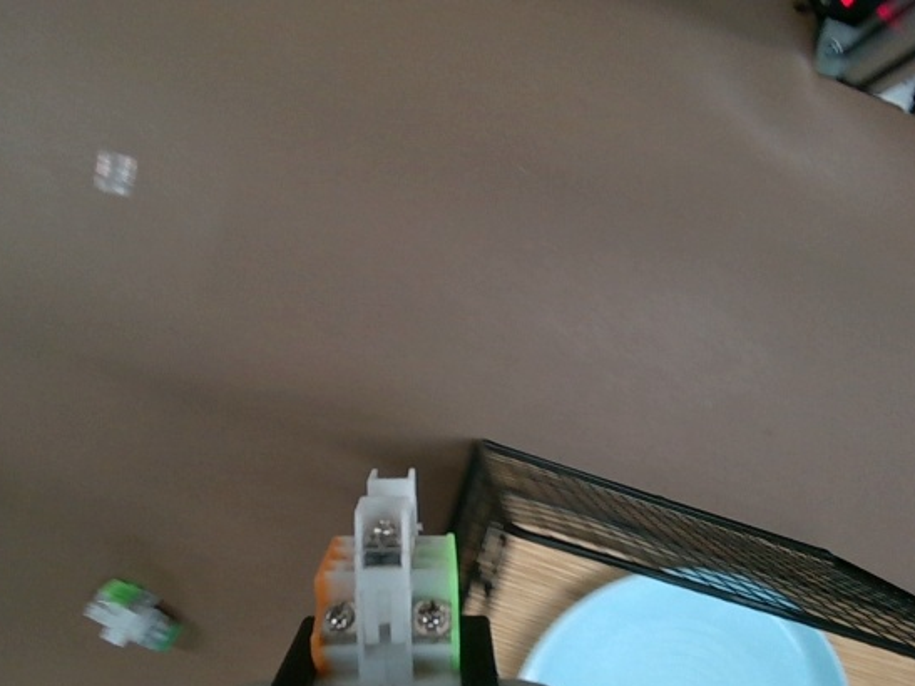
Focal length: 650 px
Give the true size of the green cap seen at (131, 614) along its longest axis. Approximately 7.0 cm
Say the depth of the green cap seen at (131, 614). Approximately 49.0 cm
